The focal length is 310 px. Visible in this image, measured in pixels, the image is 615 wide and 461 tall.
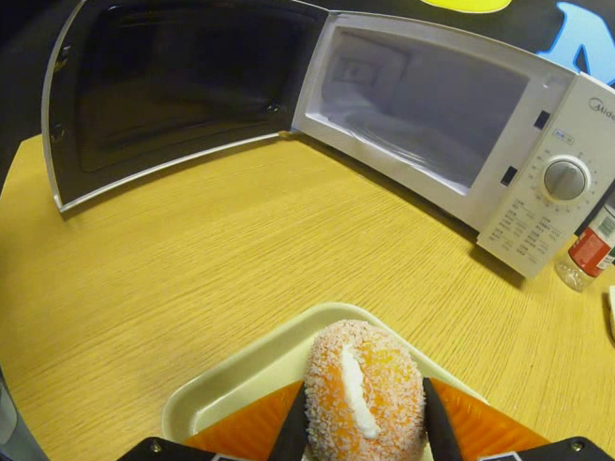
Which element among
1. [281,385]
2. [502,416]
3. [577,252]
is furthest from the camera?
[577,252]

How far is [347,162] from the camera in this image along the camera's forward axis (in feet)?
1.331

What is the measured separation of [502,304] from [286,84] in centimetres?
40.2

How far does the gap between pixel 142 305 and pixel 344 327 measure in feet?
0.456

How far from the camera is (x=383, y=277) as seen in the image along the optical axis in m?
0.238

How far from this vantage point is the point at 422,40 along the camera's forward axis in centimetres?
25.1

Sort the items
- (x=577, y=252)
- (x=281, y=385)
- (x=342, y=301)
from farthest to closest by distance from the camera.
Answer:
(x=577, y=252) > (x=342, y=301) > (x=281, y=385)

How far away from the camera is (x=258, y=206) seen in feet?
0.944

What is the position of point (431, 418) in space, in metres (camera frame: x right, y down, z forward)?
(0.047, 0.086, 0.091)

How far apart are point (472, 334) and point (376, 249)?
0.393 feet

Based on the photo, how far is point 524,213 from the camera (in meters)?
0.227

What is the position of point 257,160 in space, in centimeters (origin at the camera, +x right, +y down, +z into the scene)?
(-6.5, -10.0, 36.8)

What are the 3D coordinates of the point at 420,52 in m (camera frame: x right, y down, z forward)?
(0.112, -0.235, 0.267)

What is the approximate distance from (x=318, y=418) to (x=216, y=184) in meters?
0.272

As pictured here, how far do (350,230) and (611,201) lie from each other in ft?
1.082

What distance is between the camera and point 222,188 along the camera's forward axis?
30.5 cm

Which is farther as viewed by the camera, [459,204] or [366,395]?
[459,204]

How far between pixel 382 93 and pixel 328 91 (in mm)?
83

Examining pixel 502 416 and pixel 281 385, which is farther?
pixel 281 385

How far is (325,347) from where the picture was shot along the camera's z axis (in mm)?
129

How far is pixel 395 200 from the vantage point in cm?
34.5

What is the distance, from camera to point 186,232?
243 millimetres

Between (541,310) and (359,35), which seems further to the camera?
(359,35)
